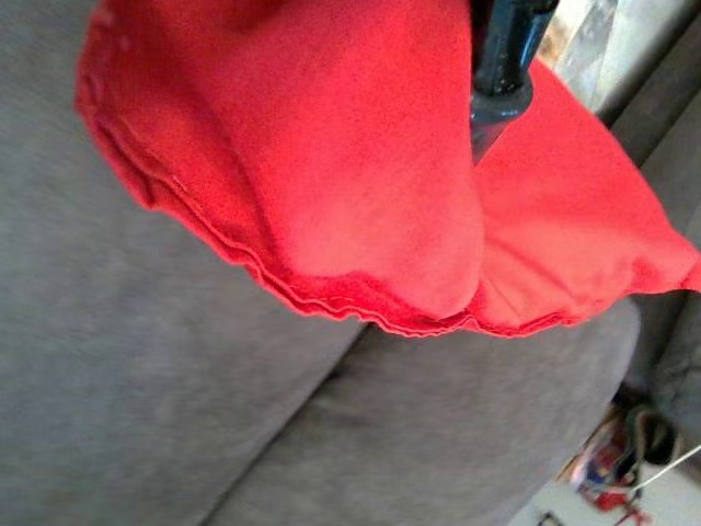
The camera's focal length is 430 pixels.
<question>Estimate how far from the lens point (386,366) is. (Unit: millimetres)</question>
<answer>385 mm</answer>
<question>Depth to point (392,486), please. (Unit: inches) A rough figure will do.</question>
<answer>15 in</answer>
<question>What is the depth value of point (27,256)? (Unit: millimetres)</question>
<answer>215 mm</answer>
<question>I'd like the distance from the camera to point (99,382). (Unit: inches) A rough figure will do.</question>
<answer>11 in</answer>
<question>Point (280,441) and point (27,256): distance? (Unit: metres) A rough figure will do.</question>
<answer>0.27 m</answer>
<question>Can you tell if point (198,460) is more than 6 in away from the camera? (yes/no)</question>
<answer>Yes</answer>
